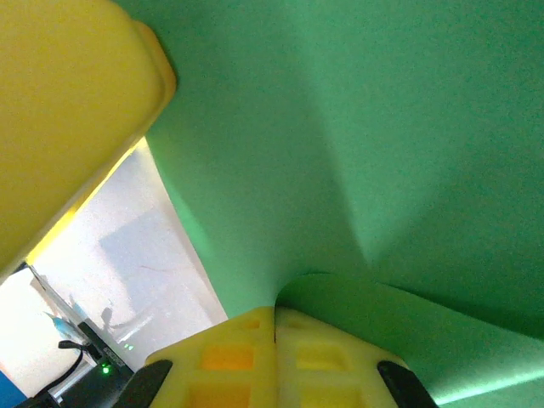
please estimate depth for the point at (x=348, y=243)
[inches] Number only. 2.4
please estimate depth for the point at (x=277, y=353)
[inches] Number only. 2.6
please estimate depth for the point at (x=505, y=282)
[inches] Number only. 1.8
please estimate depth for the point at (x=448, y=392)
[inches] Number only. 2.4
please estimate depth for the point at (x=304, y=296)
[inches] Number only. 3.1
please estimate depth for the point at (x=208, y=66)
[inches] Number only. 2.5
